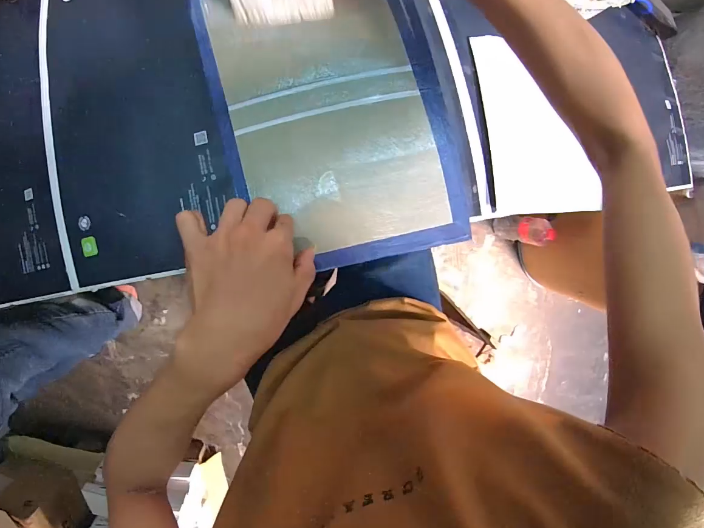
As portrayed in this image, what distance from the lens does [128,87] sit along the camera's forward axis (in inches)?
15.11

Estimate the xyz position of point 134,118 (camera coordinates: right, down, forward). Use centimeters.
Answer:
(-27.1, -19.2, 39.2)

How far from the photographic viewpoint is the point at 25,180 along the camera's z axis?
0.380m

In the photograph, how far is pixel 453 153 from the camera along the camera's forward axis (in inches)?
13.65

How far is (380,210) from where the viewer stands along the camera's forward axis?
337 mm

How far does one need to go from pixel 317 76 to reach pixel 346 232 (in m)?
0.151

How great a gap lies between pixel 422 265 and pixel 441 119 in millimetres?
249

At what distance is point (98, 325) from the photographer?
0.858 m

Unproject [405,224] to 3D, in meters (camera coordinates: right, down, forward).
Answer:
(0.050, -0.036, 0.342)

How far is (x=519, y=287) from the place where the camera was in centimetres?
140.2

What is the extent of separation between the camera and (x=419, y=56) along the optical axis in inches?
12.95

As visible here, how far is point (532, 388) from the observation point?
1567mm

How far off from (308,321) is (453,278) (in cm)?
94.4

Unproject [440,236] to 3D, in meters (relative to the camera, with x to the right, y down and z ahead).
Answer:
(0.087, -0.026, 0.353)

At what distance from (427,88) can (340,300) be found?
0.297 m

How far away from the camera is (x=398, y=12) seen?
1.035ft

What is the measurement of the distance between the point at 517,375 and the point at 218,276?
1617mm
